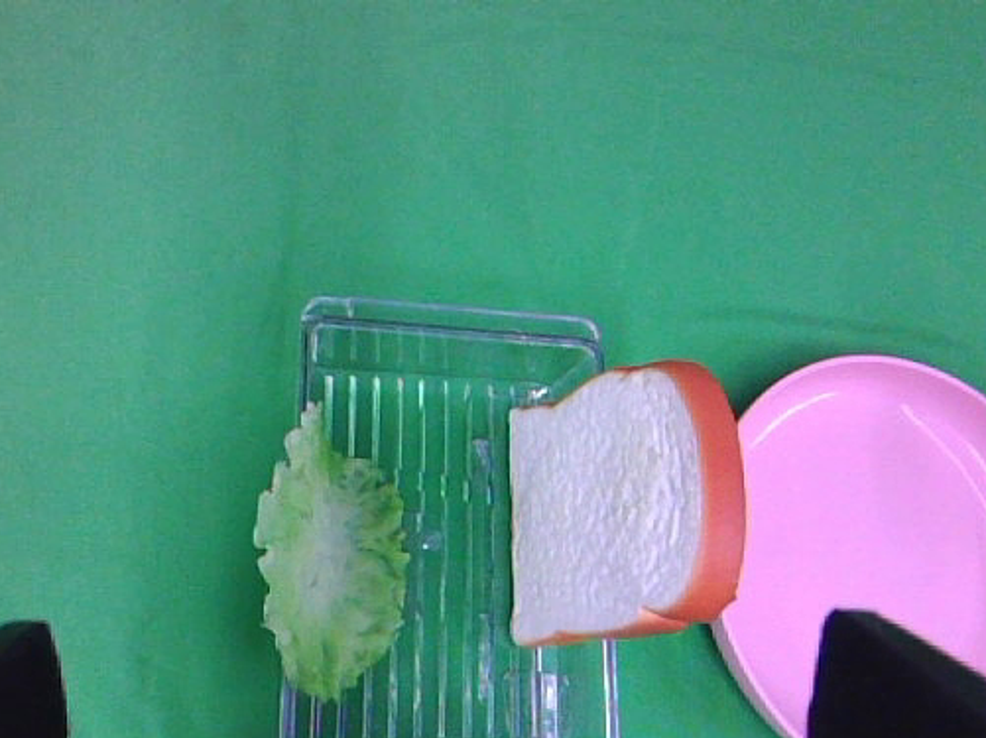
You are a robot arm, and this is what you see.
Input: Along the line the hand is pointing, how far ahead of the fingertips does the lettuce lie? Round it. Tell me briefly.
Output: 0.26m from the fingertips.
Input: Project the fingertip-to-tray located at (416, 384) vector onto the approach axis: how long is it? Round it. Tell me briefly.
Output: 0.33m from the fingertips.
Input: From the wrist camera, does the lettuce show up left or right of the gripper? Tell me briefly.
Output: Left, no doubt.
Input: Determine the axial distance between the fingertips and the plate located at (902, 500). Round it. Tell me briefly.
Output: Roughly 0.35m.
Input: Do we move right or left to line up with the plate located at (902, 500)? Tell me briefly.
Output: Confirmed: right.
